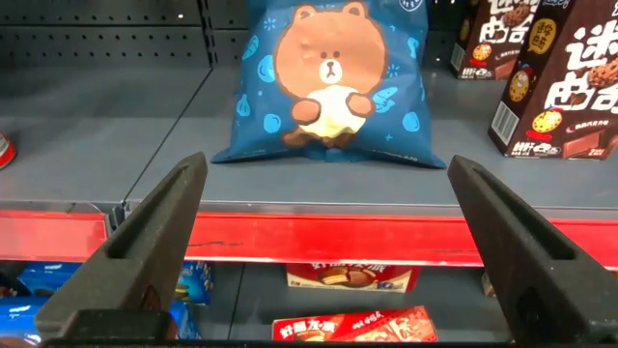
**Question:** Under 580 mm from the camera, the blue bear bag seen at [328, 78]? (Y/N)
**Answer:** Y.

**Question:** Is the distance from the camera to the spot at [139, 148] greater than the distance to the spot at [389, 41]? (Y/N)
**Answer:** Y.

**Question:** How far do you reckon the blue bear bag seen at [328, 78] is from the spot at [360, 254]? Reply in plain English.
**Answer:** In the real scene, the blue bear bag seen at [328, 78] and the spot at [360, 254] are separated by 138 mm, point to point.

